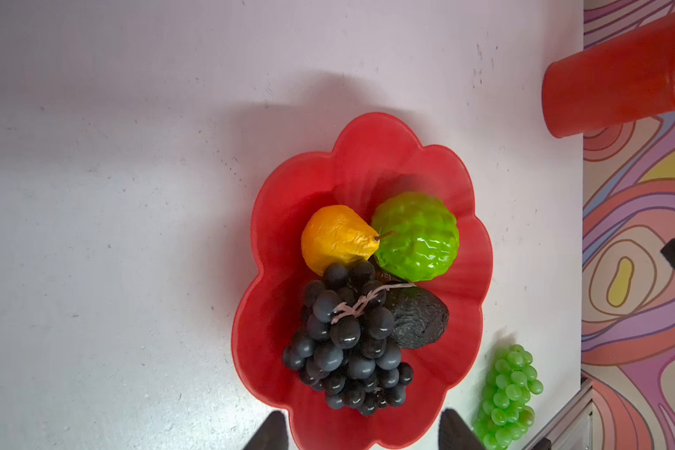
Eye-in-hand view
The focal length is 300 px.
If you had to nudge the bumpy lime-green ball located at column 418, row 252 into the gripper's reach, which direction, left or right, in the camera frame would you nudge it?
left

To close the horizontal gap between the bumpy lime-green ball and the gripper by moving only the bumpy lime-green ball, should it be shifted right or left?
left

